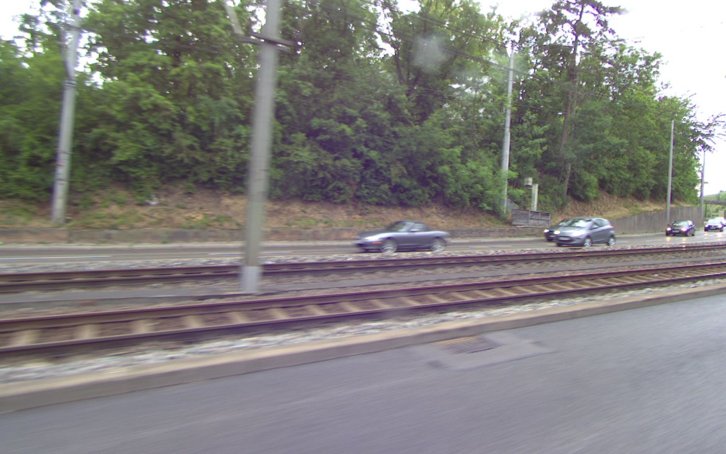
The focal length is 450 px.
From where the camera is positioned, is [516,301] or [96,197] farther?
[96,197]

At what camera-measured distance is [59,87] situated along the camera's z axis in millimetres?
17511

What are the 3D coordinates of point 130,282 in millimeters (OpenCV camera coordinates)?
(-4304, 980, 8361)

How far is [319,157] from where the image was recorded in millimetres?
22203

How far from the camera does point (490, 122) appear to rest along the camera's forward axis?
34.6m

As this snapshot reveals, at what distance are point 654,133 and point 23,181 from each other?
5717cm

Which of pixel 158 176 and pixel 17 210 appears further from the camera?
pixel 158 176

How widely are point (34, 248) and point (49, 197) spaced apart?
14.9 feet

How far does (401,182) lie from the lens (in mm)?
25574

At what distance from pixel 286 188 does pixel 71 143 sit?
9.44 metres

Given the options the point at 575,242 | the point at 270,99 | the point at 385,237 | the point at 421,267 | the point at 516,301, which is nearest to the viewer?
the point at 516,301

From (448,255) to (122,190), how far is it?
13.6 metres

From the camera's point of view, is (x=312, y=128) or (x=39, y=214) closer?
(x=39, y=214)

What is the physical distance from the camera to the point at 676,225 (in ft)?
137

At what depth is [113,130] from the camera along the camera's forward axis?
1820 centimetres

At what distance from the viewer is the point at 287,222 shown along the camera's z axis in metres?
20.9

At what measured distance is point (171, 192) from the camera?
1980 cm

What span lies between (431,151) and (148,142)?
1421 centimetres

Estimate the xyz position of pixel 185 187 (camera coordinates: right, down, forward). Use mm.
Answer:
(-7917, -1719, 20014)

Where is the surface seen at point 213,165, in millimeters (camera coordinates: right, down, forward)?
(-6789, -2702, 20444)

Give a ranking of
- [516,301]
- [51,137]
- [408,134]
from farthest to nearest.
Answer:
[408,134]
[51,137]
[516,301]

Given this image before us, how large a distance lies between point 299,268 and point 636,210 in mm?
41316

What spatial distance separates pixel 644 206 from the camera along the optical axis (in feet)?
143
